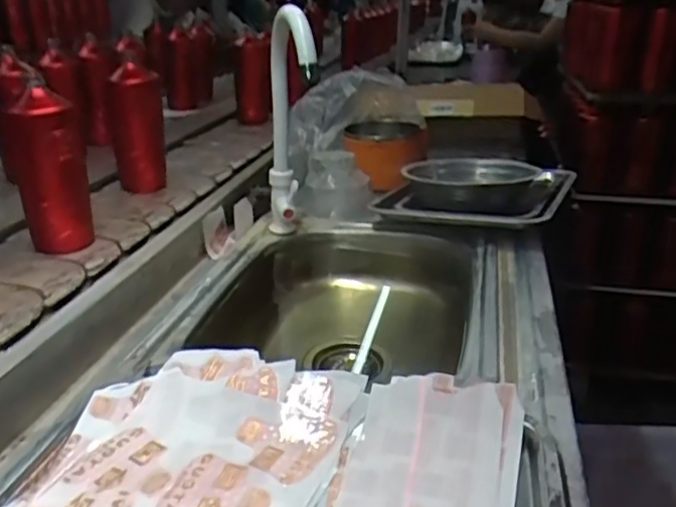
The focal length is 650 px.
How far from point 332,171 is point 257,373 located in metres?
0.491

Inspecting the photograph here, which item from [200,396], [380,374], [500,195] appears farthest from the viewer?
[500,195]

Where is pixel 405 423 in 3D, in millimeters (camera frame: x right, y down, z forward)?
(54, 134, 512)

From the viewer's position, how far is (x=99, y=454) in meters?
0.500

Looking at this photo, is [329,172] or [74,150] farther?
[329,172]

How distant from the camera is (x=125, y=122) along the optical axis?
1.018 m

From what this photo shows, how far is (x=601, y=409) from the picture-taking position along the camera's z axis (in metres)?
1.786

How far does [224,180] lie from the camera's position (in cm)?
110.0

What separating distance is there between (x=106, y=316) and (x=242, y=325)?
322 mm

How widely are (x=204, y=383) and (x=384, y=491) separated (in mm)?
192

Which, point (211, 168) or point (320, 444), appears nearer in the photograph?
point (320, 444)

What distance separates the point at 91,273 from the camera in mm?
750

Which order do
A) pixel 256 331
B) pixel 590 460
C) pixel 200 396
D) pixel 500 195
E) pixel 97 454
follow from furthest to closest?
pixel 590 460, pixel 256 331, pixel 500 195, pixel 200 396, pixel 97 454

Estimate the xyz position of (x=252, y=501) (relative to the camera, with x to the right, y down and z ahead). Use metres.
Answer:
(-0.059, 0.172, 0.453)

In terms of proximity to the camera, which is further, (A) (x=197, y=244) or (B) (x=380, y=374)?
(A) (x=197, y=244)

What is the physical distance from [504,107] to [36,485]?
49.27 inches

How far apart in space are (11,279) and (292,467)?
44.1cm

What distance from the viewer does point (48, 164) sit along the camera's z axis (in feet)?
2.533

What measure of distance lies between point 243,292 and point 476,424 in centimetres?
53.5

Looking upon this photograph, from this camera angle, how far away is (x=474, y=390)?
0.521 m

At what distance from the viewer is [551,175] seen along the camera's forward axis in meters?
1.090

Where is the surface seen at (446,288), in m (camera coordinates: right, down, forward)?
(0.149, 0.048, 0.895)

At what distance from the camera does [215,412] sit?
539 mm
